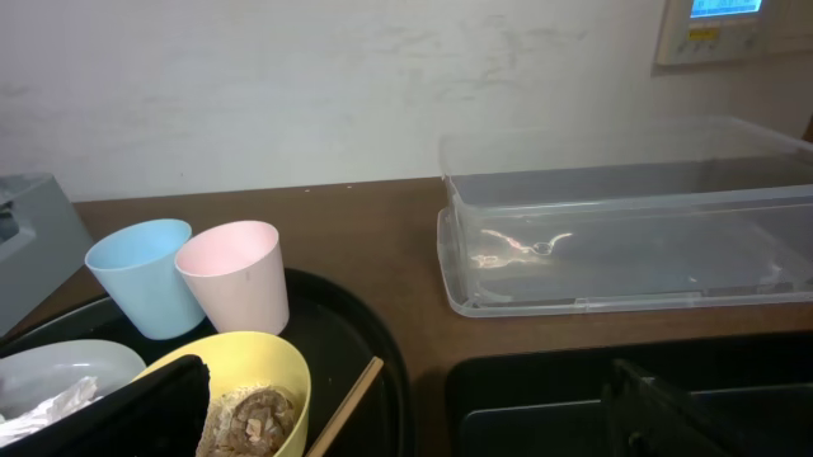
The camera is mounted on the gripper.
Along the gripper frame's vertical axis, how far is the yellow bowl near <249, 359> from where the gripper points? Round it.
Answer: down: 0.13 metres
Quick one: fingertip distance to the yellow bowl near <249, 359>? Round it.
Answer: 0.22 metres
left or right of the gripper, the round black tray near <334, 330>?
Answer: left
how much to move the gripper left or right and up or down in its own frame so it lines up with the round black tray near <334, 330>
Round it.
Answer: left: 0.06 metres, then down: 0.15 metres
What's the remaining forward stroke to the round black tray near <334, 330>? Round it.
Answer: 0.20 metres
